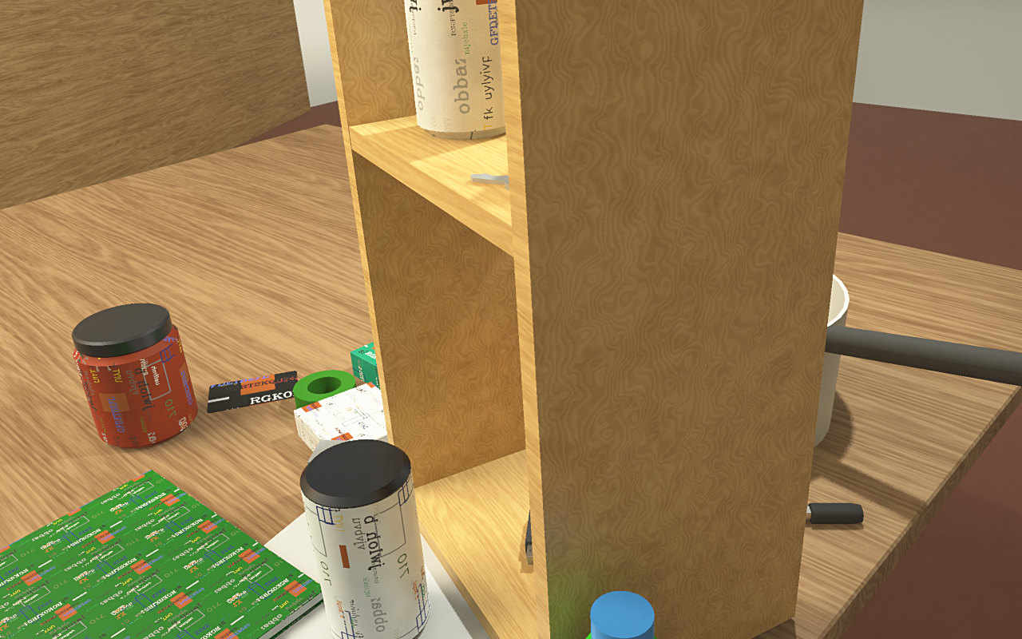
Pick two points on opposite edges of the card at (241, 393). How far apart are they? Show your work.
Physical span ≈ 8.3 cm
Edge pixels: (208, 399), (294, 384)
Span in pixels = √((294 - 208)² + (399 - 384)²) = 87 px
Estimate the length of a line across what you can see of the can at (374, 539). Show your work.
Physical span ≈ 6.3 cm
Edge pixels: (313, 548), (420, 534)
Span in pixels = √((420 - 313)² + (548 - 534)²) = 108 px
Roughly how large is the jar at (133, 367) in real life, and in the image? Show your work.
Physical span ≈ 12.8 cm
Edge pixels: (114, 307), (157, 443)
Span in pixels = √((157 - 114)² + (443 - 307)²) = 143 px
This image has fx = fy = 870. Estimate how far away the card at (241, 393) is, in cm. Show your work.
Depth = focal length × physical span / span in pixels = 870 × 8.3 / 87 = 83.0 cm
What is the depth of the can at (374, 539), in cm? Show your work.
Depth = focal length × physical span / span in pixels = 870 × 6.3 / 108 = 50.8 cm
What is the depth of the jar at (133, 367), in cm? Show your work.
Depth = focal length × physical span / span in pixels = 870 × 12.8 / 143 = 77.9 cm
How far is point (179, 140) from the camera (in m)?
4.31
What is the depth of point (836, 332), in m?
0.65
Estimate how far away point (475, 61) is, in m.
0.47
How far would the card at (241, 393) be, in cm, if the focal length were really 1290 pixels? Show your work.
Depth = focal length × physical span / span in pixels = 1290 × 8.3 / 87 = 123.1 cm
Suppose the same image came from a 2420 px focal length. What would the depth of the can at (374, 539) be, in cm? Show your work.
Depth = focal length × physical span / span in pixels = 2420 × 6.3 / 108 = 141.2 cm
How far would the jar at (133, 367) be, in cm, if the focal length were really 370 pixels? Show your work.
Depth = focal length × physical span / span in pixels = 370 × 12.8 / 143 = 33.1 cm
